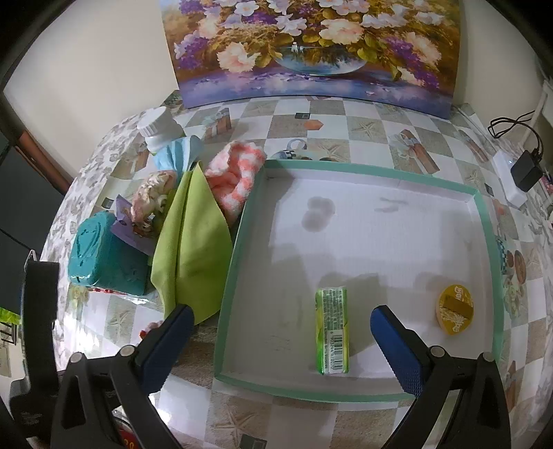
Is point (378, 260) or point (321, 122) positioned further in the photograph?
point (321, 122)

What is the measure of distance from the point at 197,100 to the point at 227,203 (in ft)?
1.16

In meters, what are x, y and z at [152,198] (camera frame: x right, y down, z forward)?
(-0.129, -0.045, 0.186)

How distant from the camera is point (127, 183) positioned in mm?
306

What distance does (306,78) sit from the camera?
1.020 ft

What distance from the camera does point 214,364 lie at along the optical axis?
0.15 meters

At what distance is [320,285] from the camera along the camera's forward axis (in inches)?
7.70

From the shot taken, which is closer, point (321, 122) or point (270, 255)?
point (270, 255)

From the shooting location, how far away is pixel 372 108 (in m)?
0.30

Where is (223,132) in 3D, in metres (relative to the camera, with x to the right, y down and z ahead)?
(-0.097, -0.189, 0.319)

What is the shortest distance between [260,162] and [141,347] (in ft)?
0.65

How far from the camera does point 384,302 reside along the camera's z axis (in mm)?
179

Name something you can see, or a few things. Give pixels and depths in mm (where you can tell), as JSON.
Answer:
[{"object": "yellow round lid", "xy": [456, 309], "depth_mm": 146}, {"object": "white bottle", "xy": [159, 128], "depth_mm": 215}, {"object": "charger", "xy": [525, 171]}, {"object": "green tissue pack", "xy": [332, 332], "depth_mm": 135}, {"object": "floral painting", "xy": [311, 48]}]

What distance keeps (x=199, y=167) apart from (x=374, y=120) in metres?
0.28

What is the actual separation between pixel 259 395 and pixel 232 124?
0.39 metres

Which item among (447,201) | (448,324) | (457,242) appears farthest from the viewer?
(447,201)

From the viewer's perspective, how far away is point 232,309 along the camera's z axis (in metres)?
0.20

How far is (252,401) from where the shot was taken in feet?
0.52
